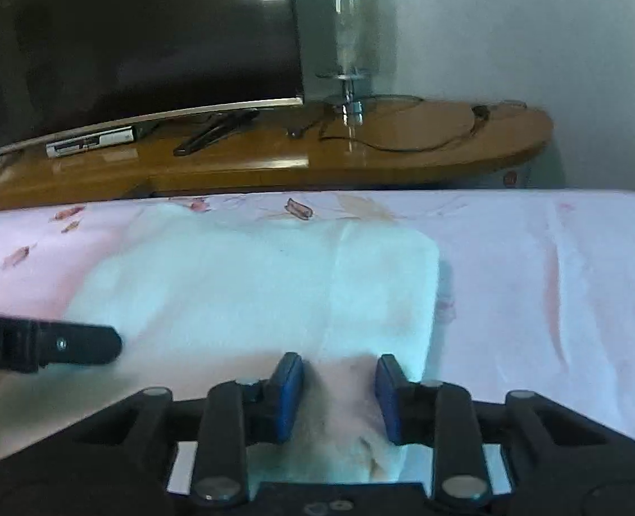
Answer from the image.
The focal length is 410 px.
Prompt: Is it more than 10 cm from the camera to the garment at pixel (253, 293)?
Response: Yes

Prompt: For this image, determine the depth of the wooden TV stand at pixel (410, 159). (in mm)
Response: 595 mm

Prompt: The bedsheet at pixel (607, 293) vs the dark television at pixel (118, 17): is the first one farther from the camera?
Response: No

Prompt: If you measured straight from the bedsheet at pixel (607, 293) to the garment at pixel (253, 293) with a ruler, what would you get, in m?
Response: 0.195 m

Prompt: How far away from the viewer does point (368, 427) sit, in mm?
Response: 124 mm

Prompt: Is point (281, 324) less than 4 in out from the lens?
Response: No

